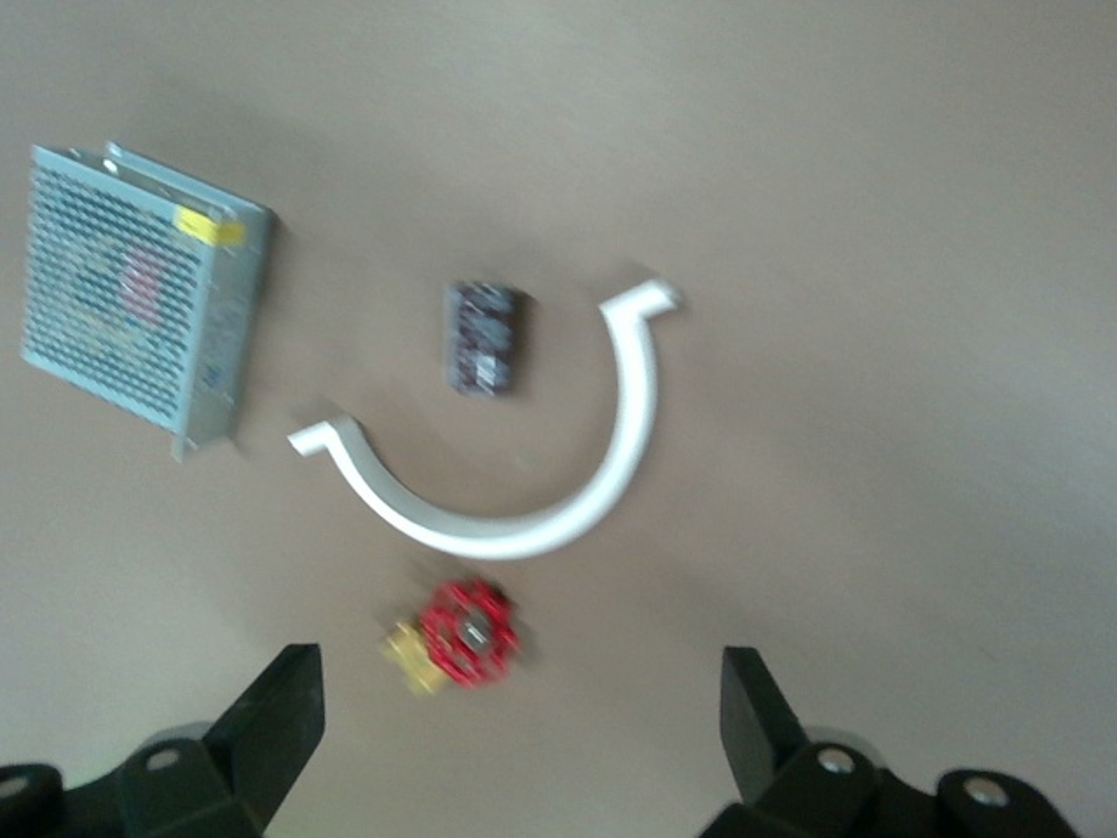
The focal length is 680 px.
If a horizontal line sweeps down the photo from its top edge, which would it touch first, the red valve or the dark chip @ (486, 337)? the dark chip
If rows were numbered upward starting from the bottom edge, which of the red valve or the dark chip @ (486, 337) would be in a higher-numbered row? the dark chip
